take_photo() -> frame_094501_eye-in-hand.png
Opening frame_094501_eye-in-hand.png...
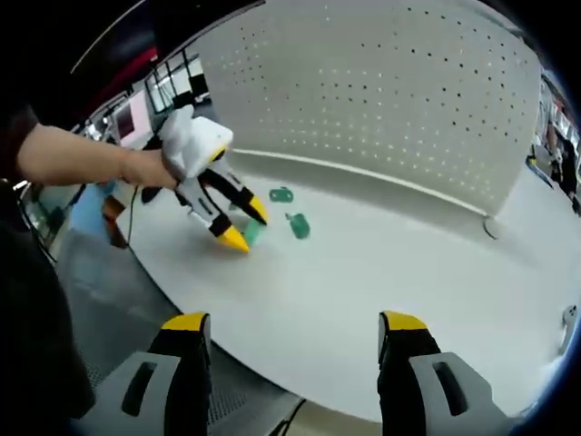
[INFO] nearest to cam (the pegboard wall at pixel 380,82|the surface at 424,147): The pegboard wall at pixel 380,82.
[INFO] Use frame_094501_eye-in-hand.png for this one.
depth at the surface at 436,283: 19.7 cm.
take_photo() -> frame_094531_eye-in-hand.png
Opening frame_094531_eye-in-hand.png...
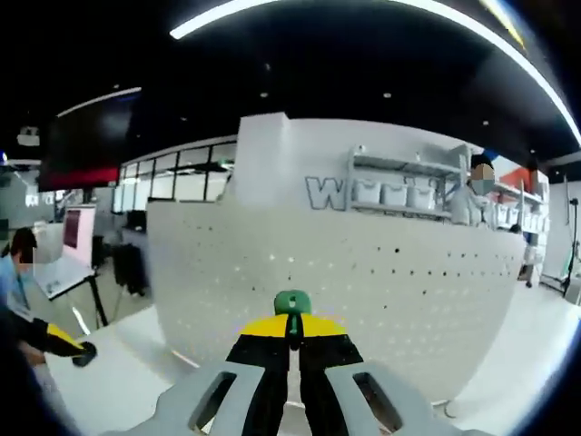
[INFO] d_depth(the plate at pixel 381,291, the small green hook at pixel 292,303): 9.5 cm.
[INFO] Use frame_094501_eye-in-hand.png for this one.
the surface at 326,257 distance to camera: 25.5 cm.
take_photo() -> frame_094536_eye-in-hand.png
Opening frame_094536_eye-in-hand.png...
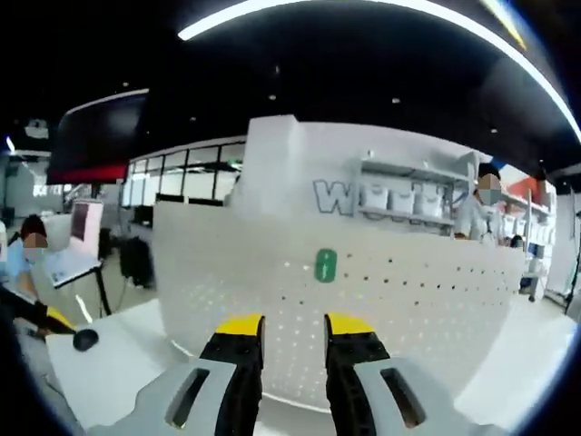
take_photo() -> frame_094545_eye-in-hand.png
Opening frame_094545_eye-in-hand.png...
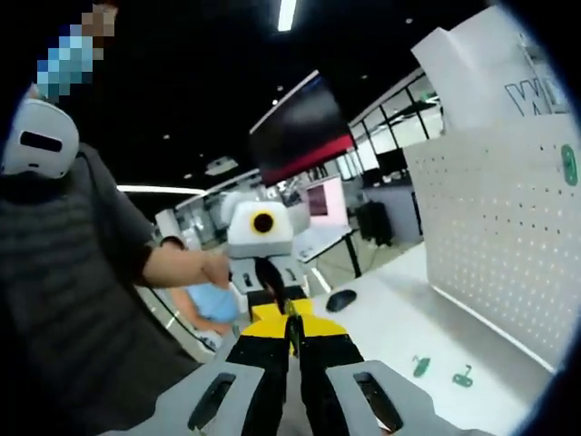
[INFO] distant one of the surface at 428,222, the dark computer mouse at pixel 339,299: The dark computer mouse at pixel 339,299.
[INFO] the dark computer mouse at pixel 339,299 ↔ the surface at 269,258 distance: 39.5 cm.
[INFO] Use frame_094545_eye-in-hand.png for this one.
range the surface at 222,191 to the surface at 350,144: 543.2 cm.
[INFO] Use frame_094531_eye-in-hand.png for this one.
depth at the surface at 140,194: 388.5 cm.
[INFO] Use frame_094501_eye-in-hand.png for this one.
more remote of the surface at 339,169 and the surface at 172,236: The surface at 339,169.
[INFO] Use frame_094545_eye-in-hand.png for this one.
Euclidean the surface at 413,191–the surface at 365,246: 118.0 cm.
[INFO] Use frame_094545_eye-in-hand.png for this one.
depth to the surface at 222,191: 544.7 cm.
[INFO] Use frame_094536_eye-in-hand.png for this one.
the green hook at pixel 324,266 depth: 23.5 cm.
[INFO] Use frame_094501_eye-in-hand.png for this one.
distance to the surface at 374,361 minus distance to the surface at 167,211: -23.3 cm.
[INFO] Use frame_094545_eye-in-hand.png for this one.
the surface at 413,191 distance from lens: 186.9 cm.
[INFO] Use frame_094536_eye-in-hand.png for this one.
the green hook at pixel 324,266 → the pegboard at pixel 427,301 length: 15.1 cm.
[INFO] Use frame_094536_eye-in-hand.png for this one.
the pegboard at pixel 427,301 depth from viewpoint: 19.5 cm.
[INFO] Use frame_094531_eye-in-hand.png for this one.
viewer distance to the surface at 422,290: 19.7 cm.
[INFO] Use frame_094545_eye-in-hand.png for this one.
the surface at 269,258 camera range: 22.3 cm.
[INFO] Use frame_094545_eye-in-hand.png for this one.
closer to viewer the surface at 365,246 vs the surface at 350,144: The surface at 350,144.
